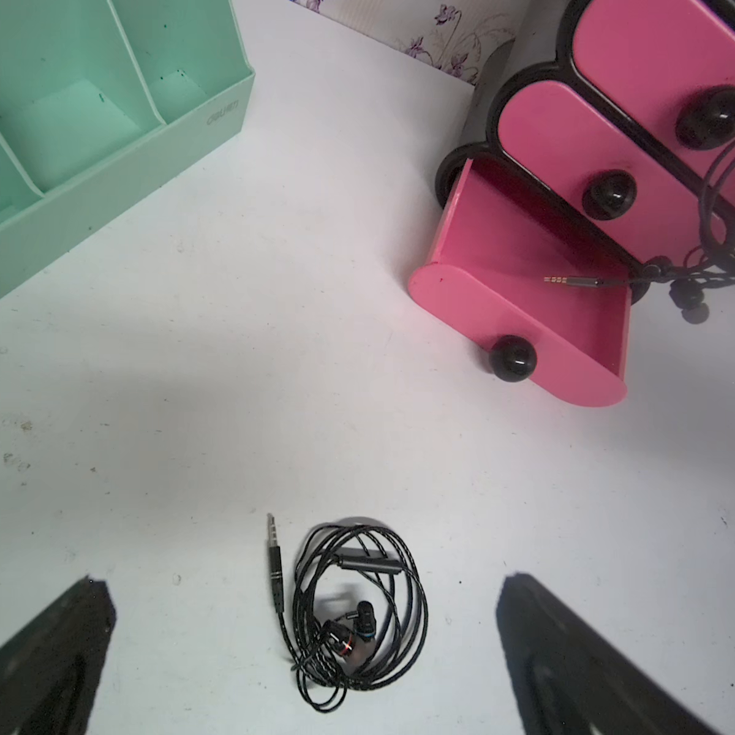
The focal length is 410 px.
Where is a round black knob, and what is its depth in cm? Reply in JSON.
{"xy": [716, 113], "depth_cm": 21.9}
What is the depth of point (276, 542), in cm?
21.5
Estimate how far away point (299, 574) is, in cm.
21.2
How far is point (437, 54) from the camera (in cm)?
46.2
